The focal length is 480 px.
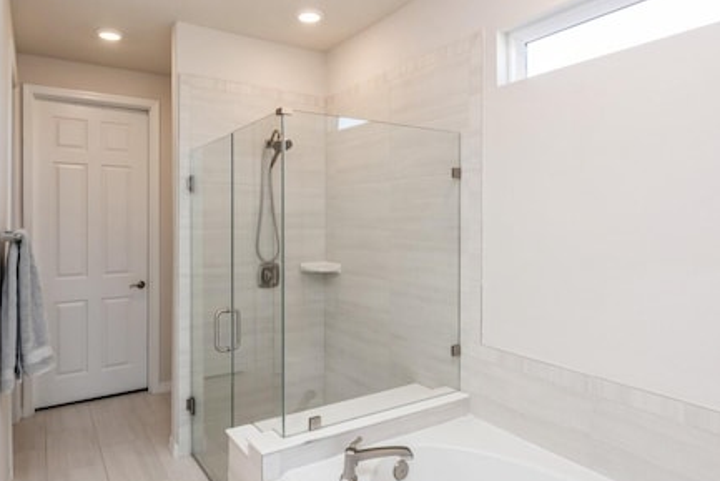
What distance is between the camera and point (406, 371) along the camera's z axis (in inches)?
98.8

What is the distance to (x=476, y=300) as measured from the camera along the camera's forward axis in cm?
228

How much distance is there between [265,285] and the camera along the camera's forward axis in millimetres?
2261

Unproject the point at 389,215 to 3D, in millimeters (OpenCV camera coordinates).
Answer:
(147, -134, 2559)

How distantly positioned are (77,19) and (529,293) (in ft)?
9.17

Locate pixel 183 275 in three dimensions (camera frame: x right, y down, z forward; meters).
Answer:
(-1.02, 0.20, 2.71)

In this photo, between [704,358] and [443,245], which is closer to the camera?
[704,358]

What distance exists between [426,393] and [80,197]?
282cm

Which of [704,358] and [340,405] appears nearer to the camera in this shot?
[704,358]

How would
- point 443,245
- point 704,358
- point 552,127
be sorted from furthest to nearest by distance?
point 443,245
point 552,127
point 704,358

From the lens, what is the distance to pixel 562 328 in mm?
1954

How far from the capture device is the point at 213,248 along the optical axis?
257cm

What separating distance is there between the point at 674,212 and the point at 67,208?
3.60m

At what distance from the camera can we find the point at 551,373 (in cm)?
200

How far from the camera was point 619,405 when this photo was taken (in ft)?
5.89

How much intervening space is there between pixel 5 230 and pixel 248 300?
3.66 feet

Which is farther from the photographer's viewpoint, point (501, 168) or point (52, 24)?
point (52, 24)

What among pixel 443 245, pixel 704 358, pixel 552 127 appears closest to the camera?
pixel 704 358

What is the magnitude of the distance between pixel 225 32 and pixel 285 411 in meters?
2.21

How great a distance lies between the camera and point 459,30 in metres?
2.31

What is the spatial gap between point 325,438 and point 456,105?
160cm

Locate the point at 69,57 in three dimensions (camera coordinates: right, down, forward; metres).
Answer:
(-2.08, -1.31, 3.21)

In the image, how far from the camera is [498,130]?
215cm
